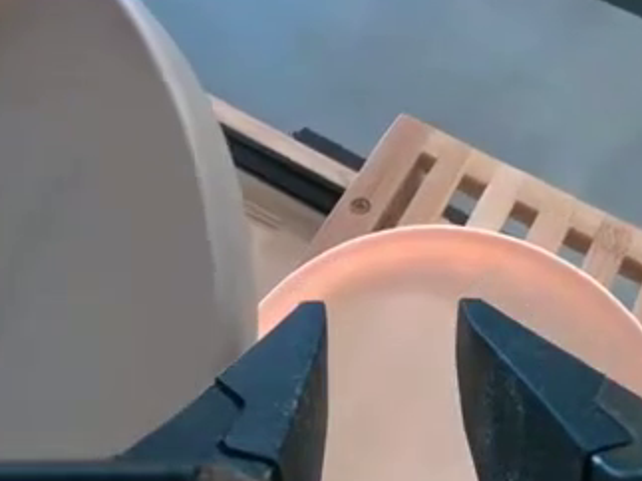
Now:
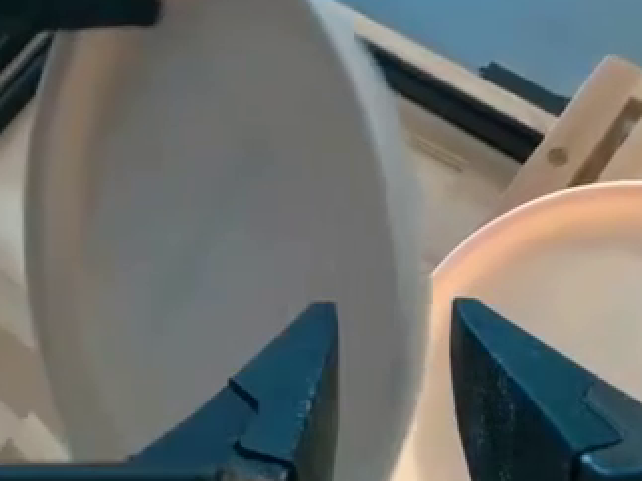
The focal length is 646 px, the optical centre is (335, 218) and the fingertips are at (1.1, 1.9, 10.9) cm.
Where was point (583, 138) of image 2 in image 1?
[382, 188]
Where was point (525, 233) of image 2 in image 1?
[334, 277]
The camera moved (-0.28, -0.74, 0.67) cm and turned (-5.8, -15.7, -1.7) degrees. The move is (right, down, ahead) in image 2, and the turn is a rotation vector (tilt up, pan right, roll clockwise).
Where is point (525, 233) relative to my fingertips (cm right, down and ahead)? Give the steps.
Same point in image 1: (334, 277)
Lens distortion: small
Without the rotation = (334, 277) rotated by (5.8, 15.7, 1.7) degrees = (514, 215)
Parallax in y = 215 - 233 = -18 px
Pixels from centre = 215 - 218 = -3 px
Depth = (focal length · move down - pixels from centre · move ahead) / parallax = (646 · (-0.74) - (-3) · 0.67) / (-18) = (-478.04 - (-2.01)) / (-18) = -476.03 / (-18) = 26.4 cm
Right of the camera = (x - centre x) · depth / focal length = (525 - 335) · 26.4 / 646 = 7.8 cm
Down from the camera = (y - centre y) · depth / focal length = (233 - 218) · 26.4 / 646 = 0.6 cm
Offset = (right, down, depth) - fingertips = (7.8, 0.6, 26.4) - (1.1, 1.9, 10.9) = (6.7, -1.3, 15.5) cm
Between the fingers? no
